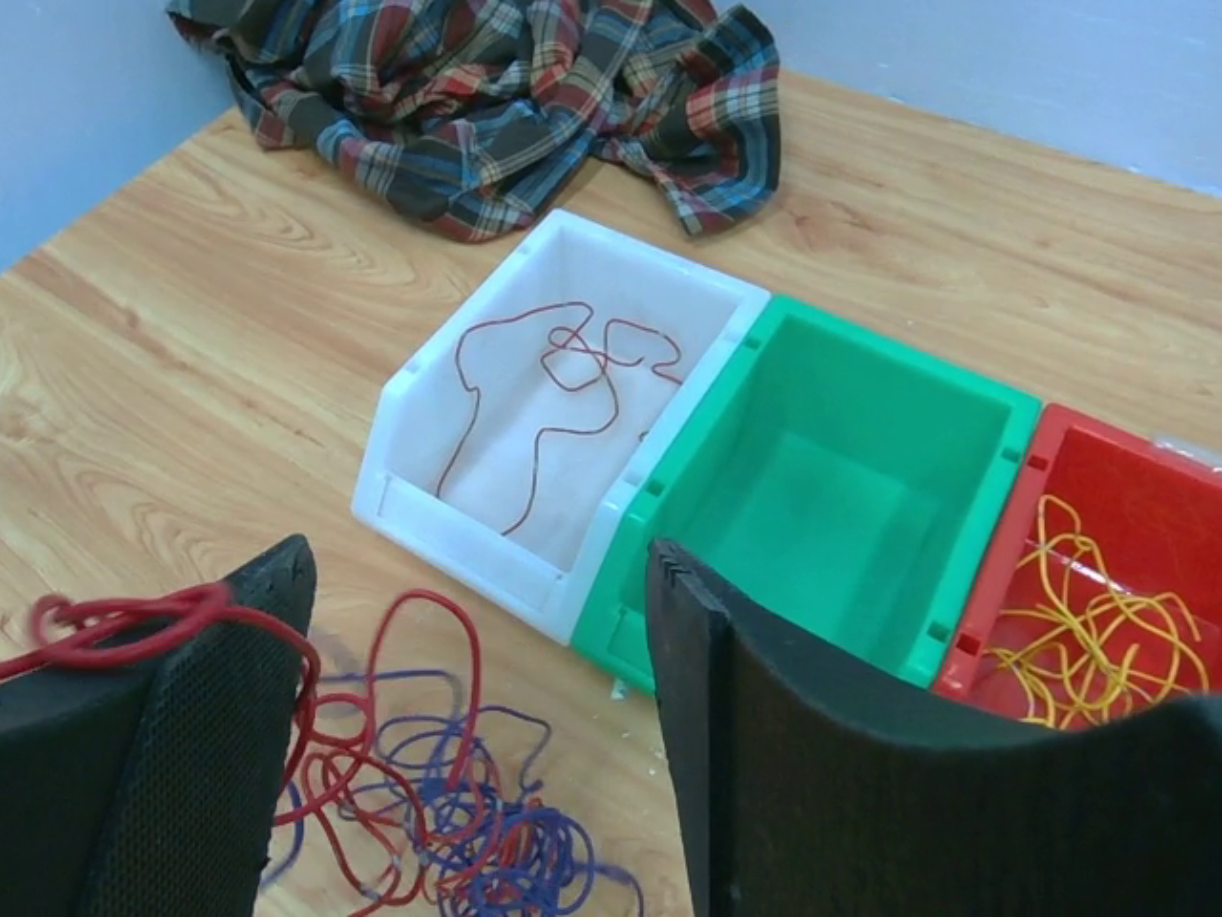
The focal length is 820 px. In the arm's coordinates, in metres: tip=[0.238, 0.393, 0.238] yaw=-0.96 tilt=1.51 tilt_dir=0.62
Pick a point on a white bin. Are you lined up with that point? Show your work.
White bin: pixel (529, 568)
Going straight down, the gripper lands at: (535, 835)
Gap right in the image ≈ 0.000 m
Gap up in the image ≈ 0.095 m
Image right, in the arm's axes = (cos(yaw), sin(yaw)) = (cos(-0.96), sin(-0.96)) = (0.574, -0.819)
Image up, in the arm's axes = (-sin(yaw), cos(yaw)) = (0.819, 0.574)
Move = gap right · image right + gap up · image up = 0.000 · (0.574, -0.819) + 0.095 · (0.819, 0.574) = (0.078, 0.055) m
Target = tip + move = (0.238, 0.393) + (0.078, 0.055) = (0.316, 0.448) m
Distance to move = √(0.078² + 0.055²) = 0.095 m
Lined up (within 0.02 m)? 0.095 ≥ 0.02, so no
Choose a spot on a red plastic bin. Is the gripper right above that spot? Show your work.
Red plastic bin: pixel (1209, 539)
Going straight down, the gripper lands at: (535, 835)
Gap right in the image ≈ 0.275 m
Gap up in the image ≈ 0.096 m
Image right, in the arm's axes = (cos(yaw), sin(yaw)) = (cos(-0.96), sin(-0.96)) = (0.574, -0.819)
Image up, in the arm's axes = (-sin(yaw), cos(yaw)) = (0.819, 0.574)
Move = gap right · image right + gap up · image up = 0.275 · (0.574, -0.819) + 0.096 · (0.819, 0.574) = (0.236, -0.170) m
Target = tip + move = (0.238, 0.393) + (0.236, -0.170) = (0.474, 0.223) m
Distance to move = √(0.236² + (-0.170)²) = 0.291 m
Lined up (within 0.02 m)? 0.291 ≥ 0.02, so no
